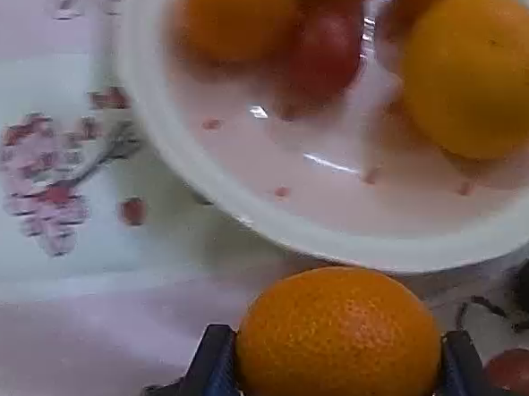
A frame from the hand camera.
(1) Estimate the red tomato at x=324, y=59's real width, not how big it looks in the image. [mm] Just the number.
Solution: 27
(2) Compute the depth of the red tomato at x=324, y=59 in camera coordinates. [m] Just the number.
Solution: 0.199
